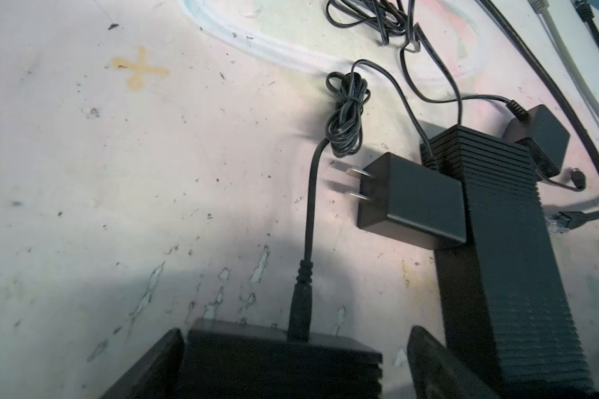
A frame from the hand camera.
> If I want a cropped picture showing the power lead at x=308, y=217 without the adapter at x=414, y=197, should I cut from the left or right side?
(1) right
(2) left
1
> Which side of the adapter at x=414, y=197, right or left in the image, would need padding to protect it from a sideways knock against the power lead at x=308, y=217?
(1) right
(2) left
2
